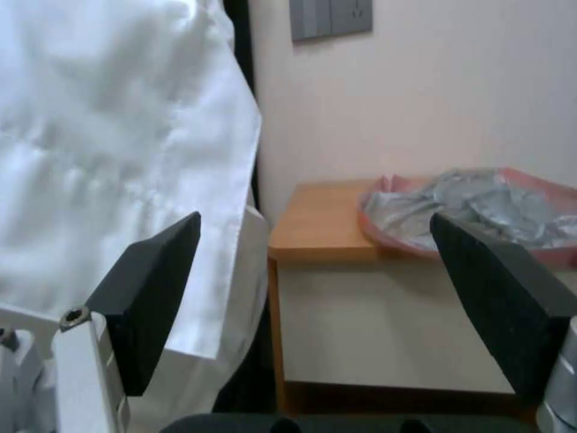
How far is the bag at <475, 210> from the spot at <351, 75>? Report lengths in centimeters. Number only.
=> 38.3
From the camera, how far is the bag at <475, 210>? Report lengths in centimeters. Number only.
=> 34.5
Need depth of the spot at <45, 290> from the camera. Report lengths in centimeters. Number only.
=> 10.4
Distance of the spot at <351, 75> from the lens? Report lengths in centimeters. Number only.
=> 64.2
